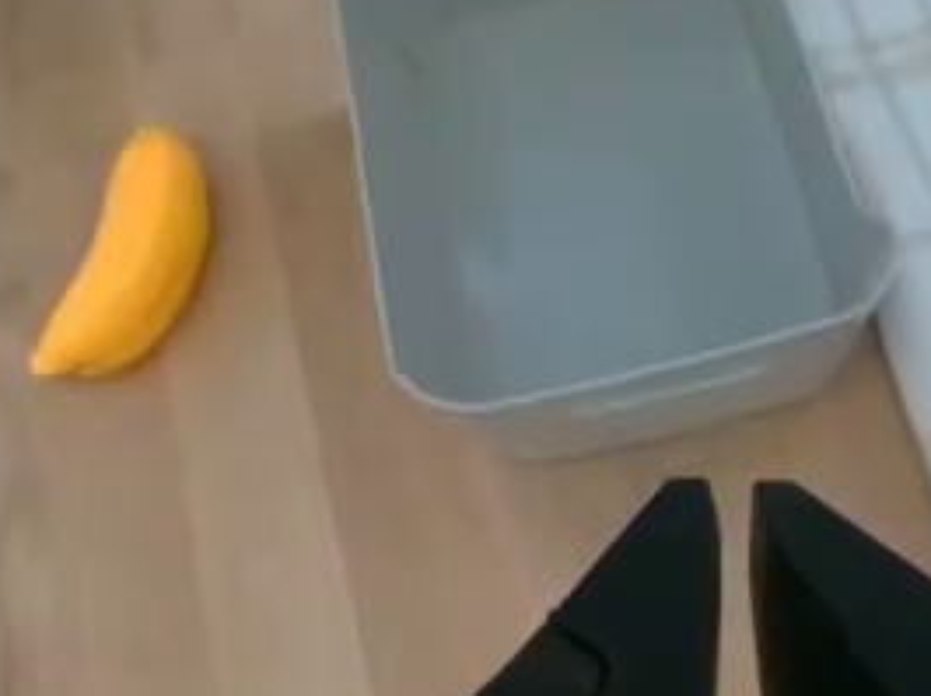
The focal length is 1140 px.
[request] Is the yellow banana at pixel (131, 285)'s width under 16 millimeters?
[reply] no
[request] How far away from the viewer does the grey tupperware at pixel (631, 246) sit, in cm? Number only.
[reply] 38.5
